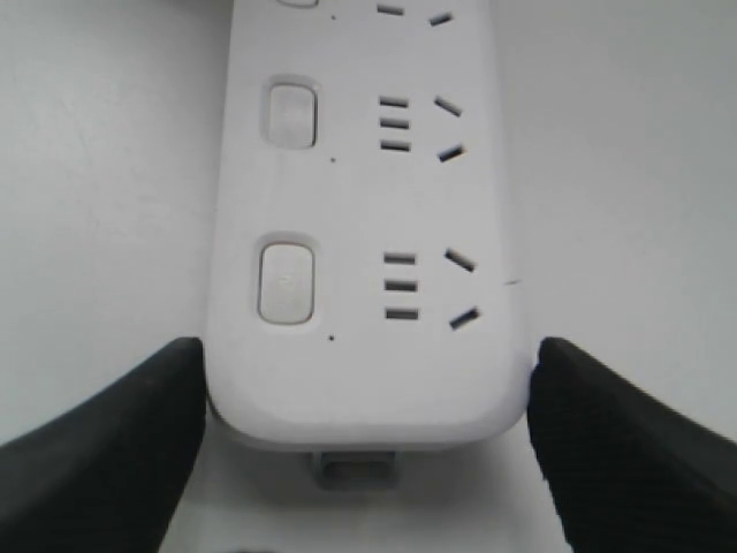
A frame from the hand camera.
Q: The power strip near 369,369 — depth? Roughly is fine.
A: From the viewpoint of this photo, the power strip near 369,369 is 10 centimetres away.
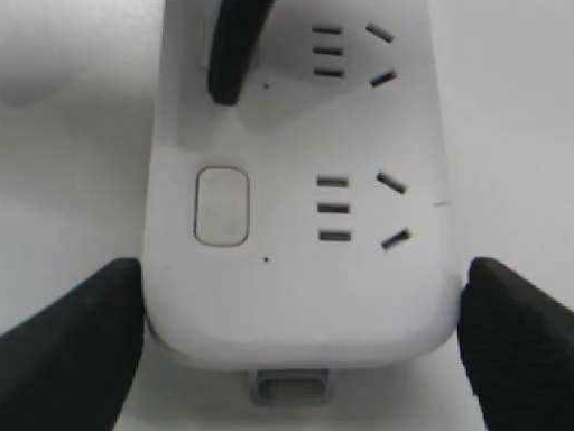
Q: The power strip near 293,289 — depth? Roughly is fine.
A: From the viewpoint of this photo, the power strip near 293,289 is 11 centimetres away.
